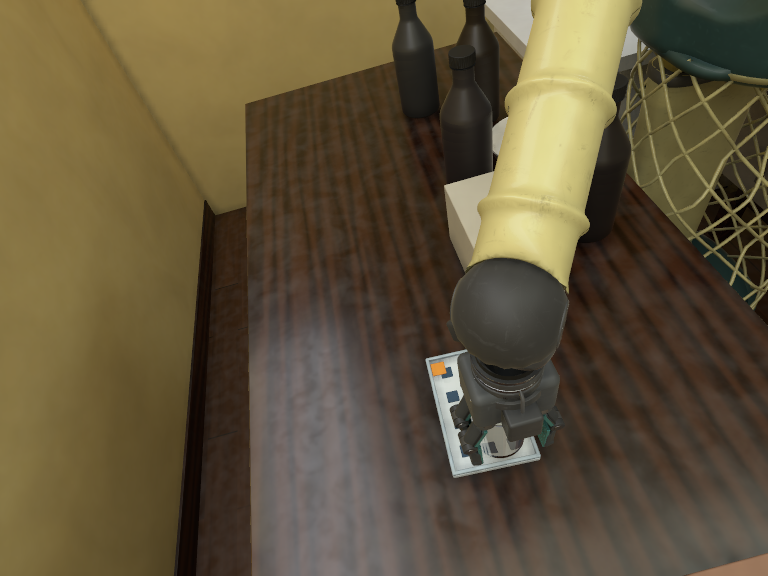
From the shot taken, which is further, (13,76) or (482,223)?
(13,76)

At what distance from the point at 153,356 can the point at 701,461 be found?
1.66 m

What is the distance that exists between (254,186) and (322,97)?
0.37 m

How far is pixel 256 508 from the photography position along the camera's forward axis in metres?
0.61

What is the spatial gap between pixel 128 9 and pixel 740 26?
2.12m

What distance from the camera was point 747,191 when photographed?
1488 mm

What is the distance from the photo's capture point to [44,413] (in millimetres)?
1143

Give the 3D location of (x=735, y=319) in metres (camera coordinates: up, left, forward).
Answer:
(-0.043, -0.484, 0.655)

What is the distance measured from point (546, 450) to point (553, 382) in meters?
0.22

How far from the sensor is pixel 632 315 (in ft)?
2.26

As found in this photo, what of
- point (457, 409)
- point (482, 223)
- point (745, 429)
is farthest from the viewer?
point (745, 429)

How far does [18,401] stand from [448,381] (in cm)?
101.6

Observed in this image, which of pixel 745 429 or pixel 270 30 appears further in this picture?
pixel 270 30

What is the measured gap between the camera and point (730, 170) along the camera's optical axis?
158.4 cm

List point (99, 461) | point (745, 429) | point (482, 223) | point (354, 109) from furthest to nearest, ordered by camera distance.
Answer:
1. point (99, 461)
2. point (354, 109)
3. point (745, 429)
4. point (482, 223)

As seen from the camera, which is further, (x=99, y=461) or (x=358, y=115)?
(x=99, y=461)

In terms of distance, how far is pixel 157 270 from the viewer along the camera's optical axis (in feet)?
6.26

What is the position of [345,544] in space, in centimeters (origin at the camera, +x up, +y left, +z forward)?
(-30.7, 4.6, 56.8)

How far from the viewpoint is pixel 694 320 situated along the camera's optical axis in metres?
0.67

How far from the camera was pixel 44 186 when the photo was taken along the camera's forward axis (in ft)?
4.50

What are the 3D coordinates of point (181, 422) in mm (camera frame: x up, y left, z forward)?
(-500, 752, 1765)

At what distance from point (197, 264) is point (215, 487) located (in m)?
1.08

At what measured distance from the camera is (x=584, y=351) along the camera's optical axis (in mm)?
667
